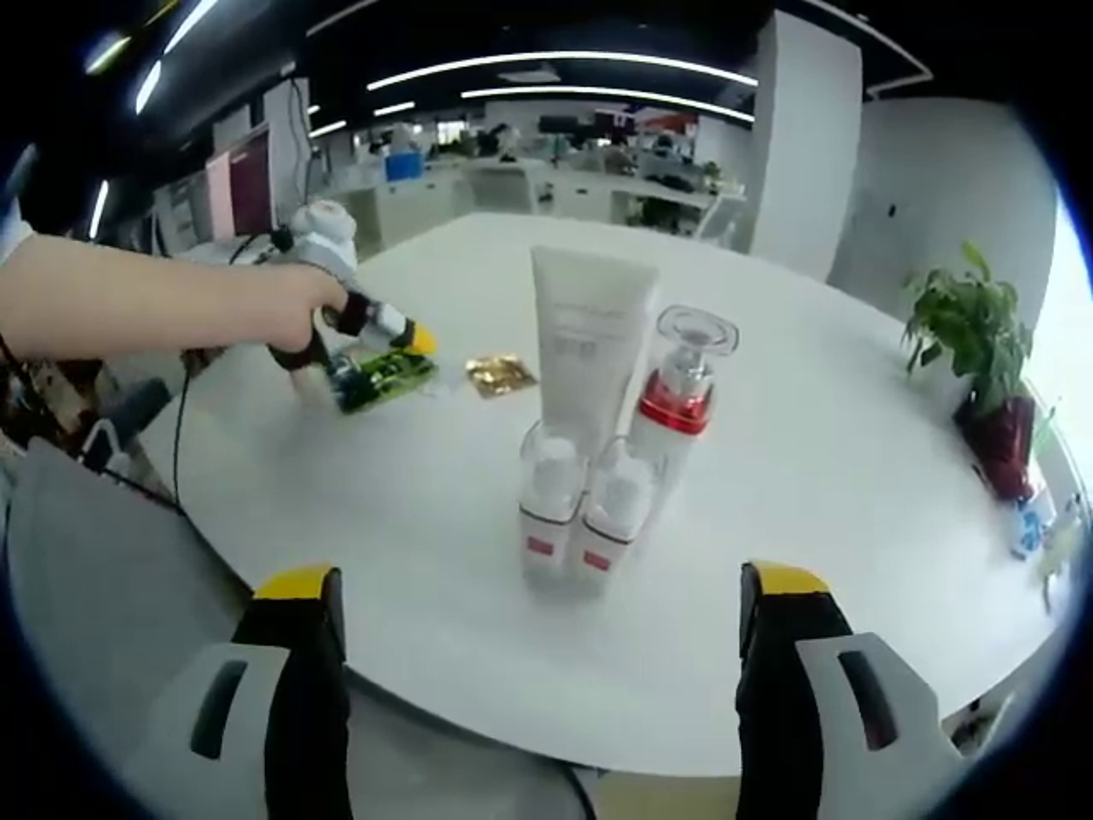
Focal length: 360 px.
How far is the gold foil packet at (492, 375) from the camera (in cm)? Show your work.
Physical span ≈ 6.3 cm
Opposite edges: (472, 381), (526, 367)
Apparent span = √((526 - 472)² + (381 - 367)²) = 56 px
Distance from the camera = focal length · physical span / apparent span = 360 · 6.3 / 56 = 40.5 cm
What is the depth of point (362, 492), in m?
0.272
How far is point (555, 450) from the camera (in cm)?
15.8
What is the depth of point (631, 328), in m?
0.164
